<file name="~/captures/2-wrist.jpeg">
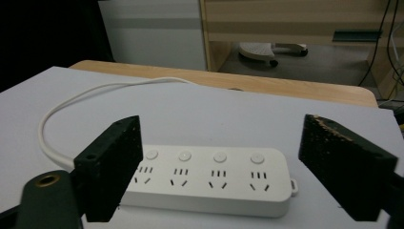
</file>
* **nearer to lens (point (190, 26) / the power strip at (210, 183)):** The power strip at (210, 183)
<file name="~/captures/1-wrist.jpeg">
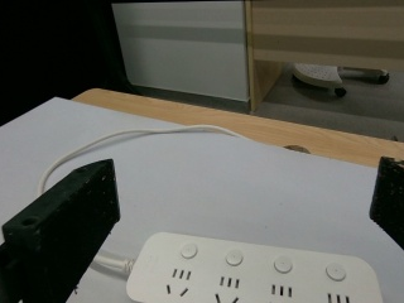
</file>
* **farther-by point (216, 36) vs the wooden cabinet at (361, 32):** 202 millimeters
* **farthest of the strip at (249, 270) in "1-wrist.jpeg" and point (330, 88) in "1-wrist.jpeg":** Point (330, 88) in "1-wrist.jpeg"
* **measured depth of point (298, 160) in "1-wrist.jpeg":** 381 millimeters
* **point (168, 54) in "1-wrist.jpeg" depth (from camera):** 1523 millimeters
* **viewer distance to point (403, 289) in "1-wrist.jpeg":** 226 millimeters
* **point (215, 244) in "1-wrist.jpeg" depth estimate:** 258 millimeters
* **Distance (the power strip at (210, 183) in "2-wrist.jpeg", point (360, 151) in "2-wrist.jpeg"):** 167 millimeters
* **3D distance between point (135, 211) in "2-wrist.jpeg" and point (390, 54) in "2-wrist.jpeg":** 1673 millimeters
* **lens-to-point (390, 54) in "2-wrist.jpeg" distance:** 1263 millimeters
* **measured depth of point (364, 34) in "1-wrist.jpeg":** 1172 millimeters
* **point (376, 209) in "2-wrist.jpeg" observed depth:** 68 millimeters
